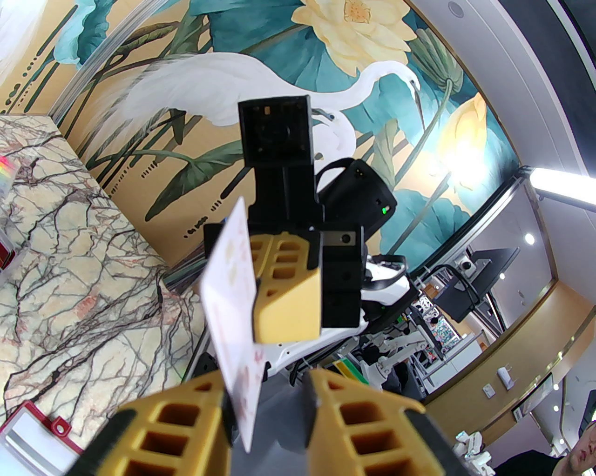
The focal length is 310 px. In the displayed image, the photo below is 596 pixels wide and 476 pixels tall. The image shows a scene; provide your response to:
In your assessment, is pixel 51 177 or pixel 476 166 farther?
pixel 476 166

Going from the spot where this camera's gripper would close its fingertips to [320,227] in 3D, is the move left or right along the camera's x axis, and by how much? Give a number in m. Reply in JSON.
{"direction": "right", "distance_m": 0.037}

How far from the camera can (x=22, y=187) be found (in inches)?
17.21

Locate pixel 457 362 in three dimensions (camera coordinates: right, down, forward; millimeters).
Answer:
(3315, 2358, 4285)

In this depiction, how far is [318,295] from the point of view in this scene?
130mm

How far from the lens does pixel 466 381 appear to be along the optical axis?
7.902ft

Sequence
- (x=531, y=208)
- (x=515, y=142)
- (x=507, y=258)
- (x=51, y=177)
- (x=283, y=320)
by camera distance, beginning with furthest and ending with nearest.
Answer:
(x=531, y=208) → (x=515, y=142) → (x=507, y=258) → (x=51, y=177) → (x=283, y=320)

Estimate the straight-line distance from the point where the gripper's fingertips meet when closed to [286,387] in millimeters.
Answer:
762

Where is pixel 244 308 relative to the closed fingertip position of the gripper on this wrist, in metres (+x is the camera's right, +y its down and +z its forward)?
(-0.004, -0.018, 0.014)

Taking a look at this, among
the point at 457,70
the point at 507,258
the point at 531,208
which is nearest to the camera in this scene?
the point at 507,258

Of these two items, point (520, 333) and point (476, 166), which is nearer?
point (476, 166)

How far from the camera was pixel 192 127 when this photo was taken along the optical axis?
70.7 cm

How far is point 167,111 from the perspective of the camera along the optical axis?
70.0 centimetres

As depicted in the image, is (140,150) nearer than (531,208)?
Yes

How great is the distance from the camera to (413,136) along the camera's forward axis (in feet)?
2.256

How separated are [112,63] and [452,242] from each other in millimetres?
1035

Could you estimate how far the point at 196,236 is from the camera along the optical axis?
0.766m

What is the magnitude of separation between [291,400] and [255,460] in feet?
0.910

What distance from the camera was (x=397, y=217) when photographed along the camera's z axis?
73.5 cm

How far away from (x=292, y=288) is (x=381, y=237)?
677mm

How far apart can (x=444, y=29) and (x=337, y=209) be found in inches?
98.03

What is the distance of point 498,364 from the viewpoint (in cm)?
224.7

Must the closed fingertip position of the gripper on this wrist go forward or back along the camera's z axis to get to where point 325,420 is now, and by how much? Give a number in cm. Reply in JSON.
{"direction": "back", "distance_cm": 3.1}

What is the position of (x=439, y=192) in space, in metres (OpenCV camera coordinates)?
(0.439, -0.094, 0.713)

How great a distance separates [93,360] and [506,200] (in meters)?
1.016

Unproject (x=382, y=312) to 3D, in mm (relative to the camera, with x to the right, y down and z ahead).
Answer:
(197, 146, 501)

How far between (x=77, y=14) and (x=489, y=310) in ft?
22.464
